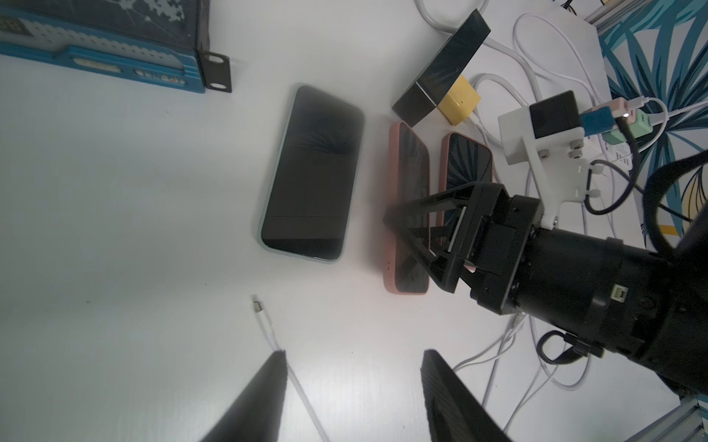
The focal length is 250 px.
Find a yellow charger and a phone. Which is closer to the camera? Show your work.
Yellow charger: pixel (459, 100), depth ~ 28.5 cm
Phone: pixel (311, 172), depth ~ 21.8 cm
Compare the depths: 21.8 < 28.5
Closer: phone
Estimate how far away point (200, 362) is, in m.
0.17
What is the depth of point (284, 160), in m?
0.21
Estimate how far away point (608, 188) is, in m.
0.45
